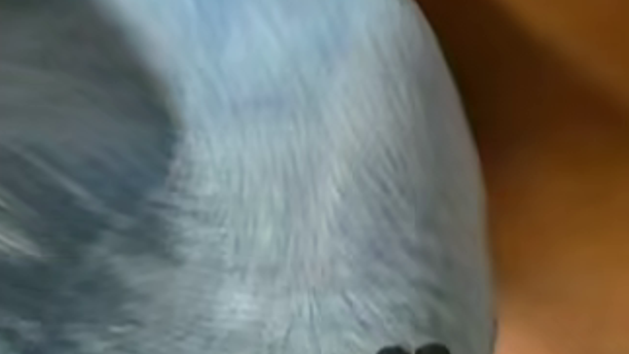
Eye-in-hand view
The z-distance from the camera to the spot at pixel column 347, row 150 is 21.5cm.
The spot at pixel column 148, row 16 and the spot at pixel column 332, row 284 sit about 13.5cm from each other.
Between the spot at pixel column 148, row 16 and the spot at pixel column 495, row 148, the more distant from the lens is the spot at pixel column 148, row 16.
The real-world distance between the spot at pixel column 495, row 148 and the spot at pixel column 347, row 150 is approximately 5.0cm.
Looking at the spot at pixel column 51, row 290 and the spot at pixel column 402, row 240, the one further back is the spot at pixel column 51, row 290.
